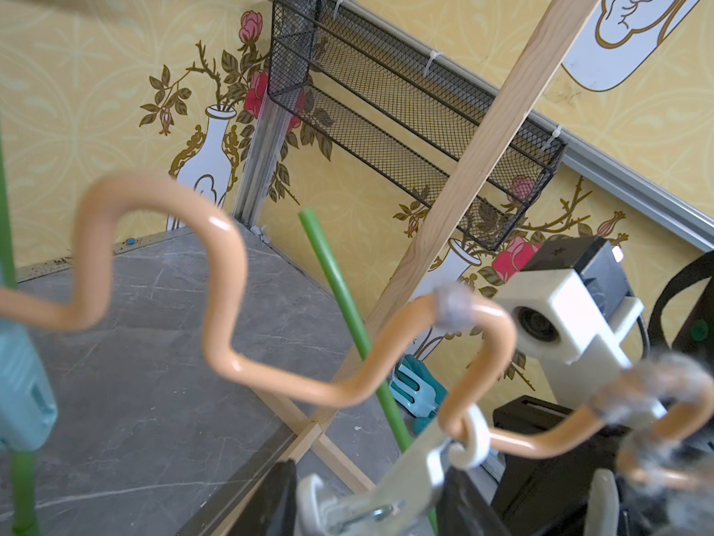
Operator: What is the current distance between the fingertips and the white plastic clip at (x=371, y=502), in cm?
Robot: roughly 0.8 cm
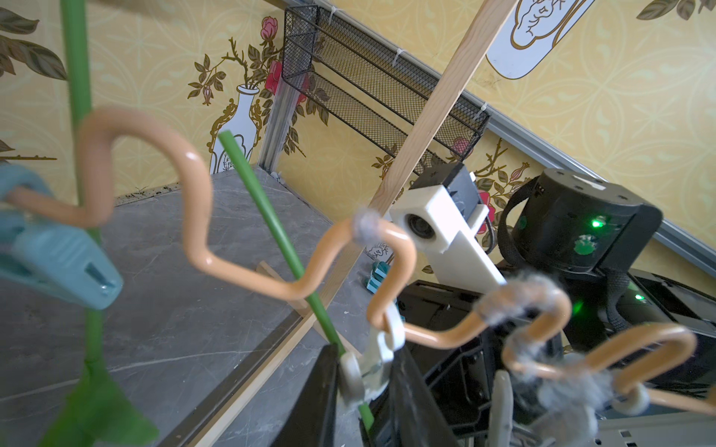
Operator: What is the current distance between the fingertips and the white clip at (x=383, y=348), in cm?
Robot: roughly 1.6 cm
